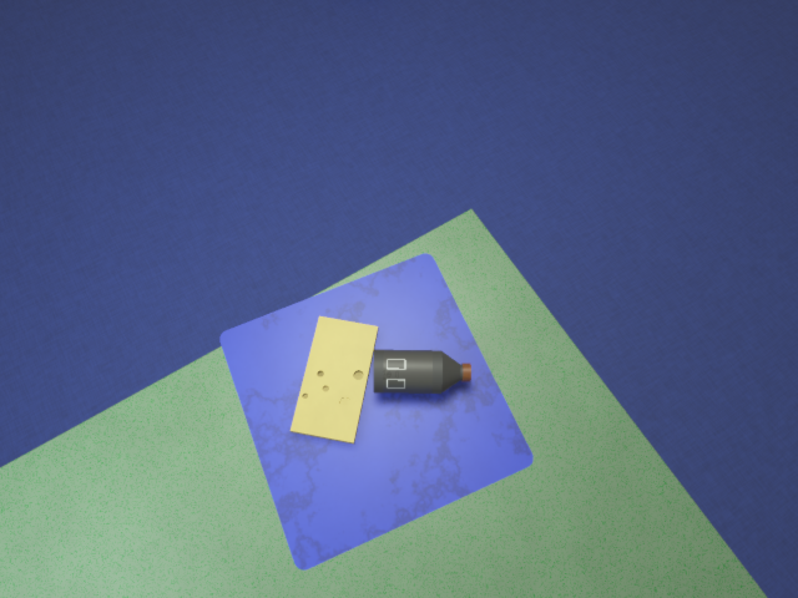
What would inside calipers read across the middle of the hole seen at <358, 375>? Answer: 1.6 cm.
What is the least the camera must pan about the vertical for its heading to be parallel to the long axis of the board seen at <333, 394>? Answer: 10°.
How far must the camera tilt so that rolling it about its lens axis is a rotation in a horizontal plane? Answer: 22°.
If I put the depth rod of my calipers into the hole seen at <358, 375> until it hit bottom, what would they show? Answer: 1.1 cm.
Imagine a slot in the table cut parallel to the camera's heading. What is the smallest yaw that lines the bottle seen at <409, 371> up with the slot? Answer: 90°.
